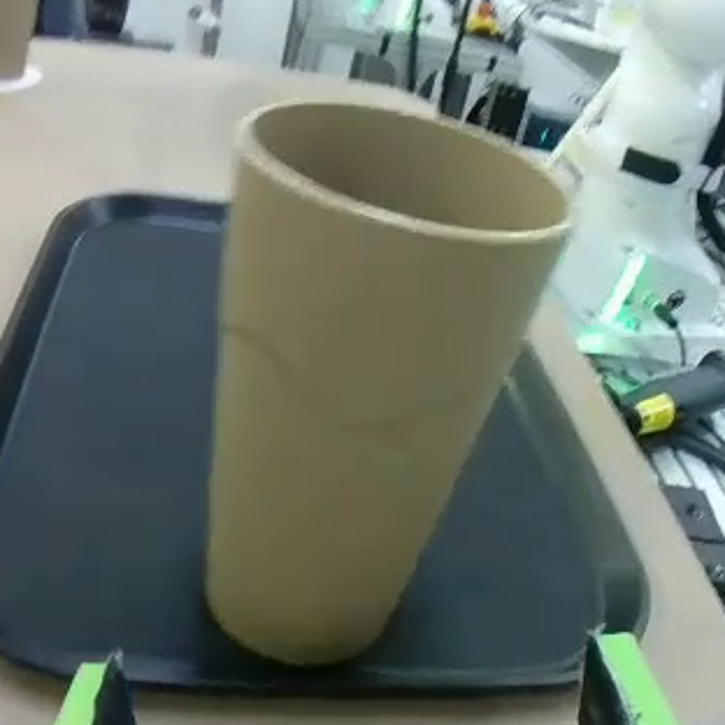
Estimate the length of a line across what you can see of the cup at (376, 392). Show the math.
Actual size ≈ 16.7 cm
Opposite edges: (343, 661), (411, 112)
Apparent size = √((411 - 343)² + (661 - 112)²) = 553 px
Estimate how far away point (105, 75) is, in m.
0.793
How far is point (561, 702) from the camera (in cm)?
27.0
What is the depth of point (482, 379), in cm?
19.2
